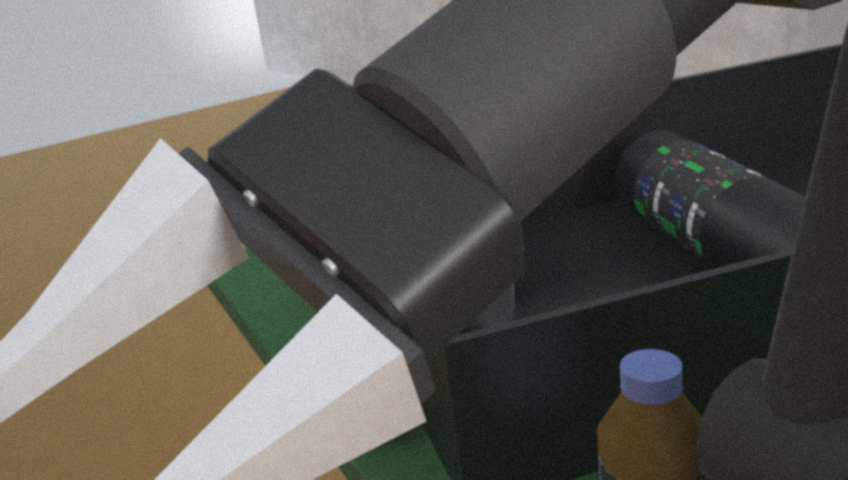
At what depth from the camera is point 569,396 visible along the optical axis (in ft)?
1.892

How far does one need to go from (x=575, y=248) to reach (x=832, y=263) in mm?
511

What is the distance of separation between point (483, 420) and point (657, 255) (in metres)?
0.365

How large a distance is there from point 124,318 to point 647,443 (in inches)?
11.46

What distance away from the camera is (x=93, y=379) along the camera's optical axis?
248.6 cm

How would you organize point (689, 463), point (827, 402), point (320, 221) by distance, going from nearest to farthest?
point (320, 221), point (827, 402), point (689, 463)

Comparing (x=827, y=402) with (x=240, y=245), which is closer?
(x=240, y=245)

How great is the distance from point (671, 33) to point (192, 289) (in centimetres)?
15.6

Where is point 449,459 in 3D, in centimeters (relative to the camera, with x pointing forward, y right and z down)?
(60.4, 1.6, 14.1)

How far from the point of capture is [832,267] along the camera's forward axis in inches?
15.50

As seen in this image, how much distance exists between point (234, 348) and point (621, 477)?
2164 millimetres

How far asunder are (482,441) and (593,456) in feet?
0.261

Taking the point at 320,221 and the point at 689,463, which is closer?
the point at 320,221

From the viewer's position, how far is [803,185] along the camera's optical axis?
0.972 m

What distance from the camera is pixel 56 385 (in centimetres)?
248.1

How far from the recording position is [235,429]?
0.707ft

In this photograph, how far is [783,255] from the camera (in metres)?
0.586

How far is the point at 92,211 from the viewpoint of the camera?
369.8 cm

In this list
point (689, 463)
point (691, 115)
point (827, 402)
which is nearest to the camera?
point (827, 402)

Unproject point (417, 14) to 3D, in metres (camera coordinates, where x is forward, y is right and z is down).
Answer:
(4.461, -0.031, -1.068)

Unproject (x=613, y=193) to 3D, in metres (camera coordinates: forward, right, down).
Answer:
(0.994, 0.200, -0.049)

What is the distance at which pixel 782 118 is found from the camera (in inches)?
40.13
